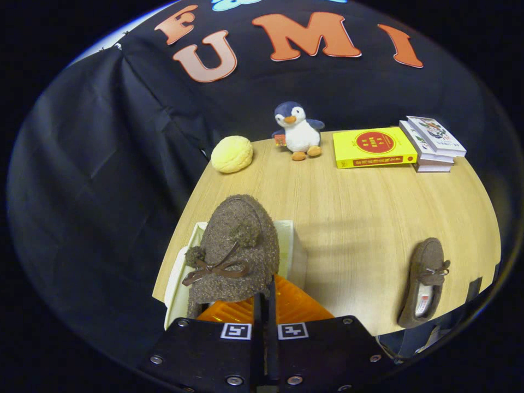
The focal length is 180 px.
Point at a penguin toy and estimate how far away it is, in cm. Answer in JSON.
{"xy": [297, 131], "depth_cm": 54.8}
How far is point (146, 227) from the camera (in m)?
0.801
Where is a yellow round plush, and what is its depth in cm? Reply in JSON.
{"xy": [231, 155], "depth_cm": 60.5}
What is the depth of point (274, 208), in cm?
51.3
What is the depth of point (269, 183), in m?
0.581
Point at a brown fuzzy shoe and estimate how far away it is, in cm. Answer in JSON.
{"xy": [237, 245], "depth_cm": 13.3}
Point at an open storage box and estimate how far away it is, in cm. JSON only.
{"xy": [286, 240], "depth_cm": 25.2}
